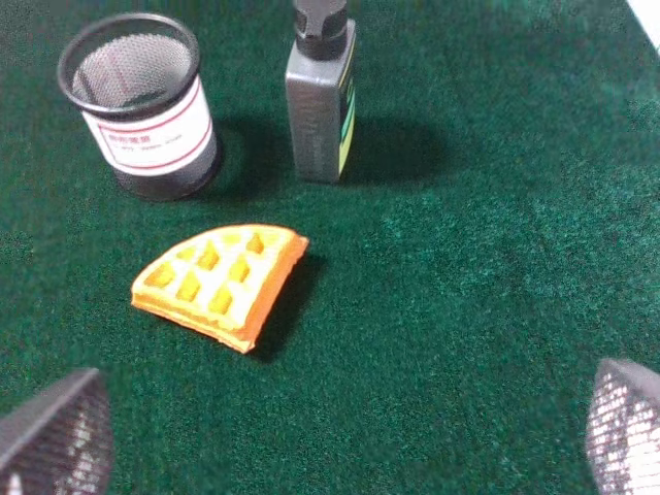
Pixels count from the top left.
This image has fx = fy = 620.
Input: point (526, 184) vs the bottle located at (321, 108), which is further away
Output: Point (526, 184).
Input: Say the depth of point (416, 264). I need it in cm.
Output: 43.0cm.
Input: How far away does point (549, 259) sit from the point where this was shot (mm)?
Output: 430mm.
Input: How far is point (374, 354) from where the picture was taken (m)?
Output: 0.397m.
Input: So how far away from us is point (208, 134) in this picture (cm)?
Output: 45.1cm.
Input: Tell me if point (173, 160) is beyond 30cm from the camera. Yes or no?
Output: Yes.
